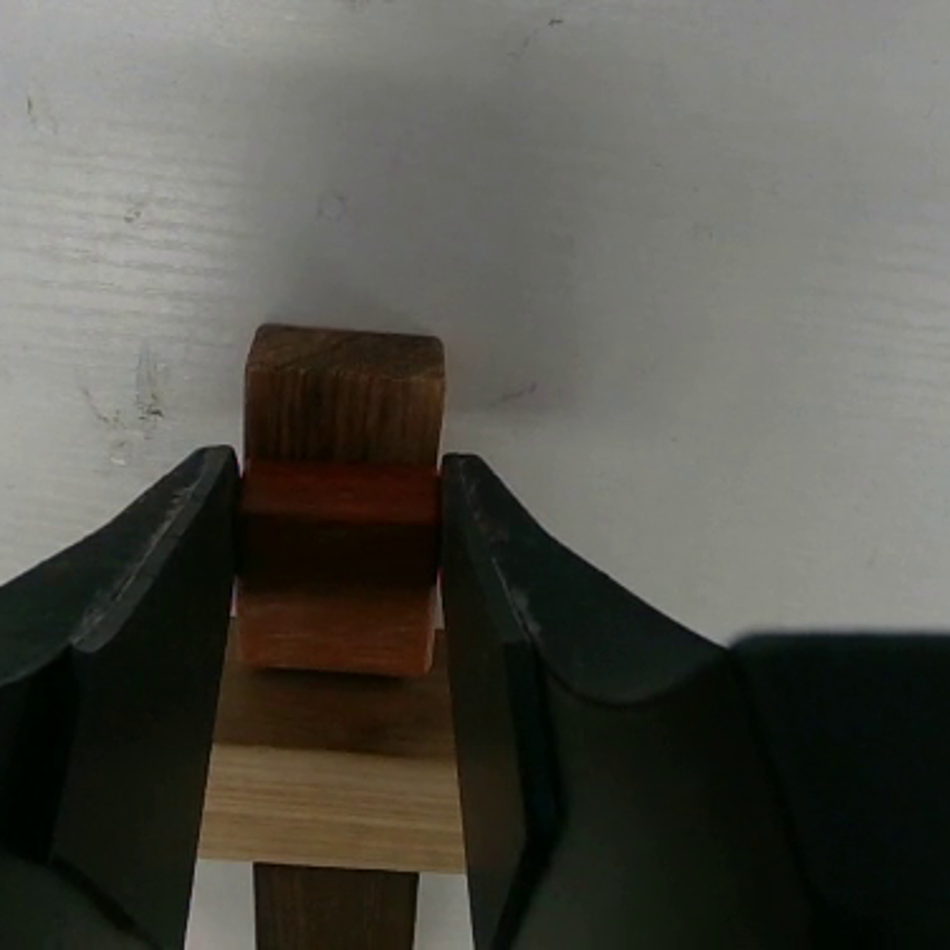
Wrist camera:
distance from fingertips to the red-brown block at (334, 536): 0.012m.
the wide tan block at (332, 779) camera distance: 0.157m.
fingertip distance (the dark brown block at (344, 395)): 0.013m.
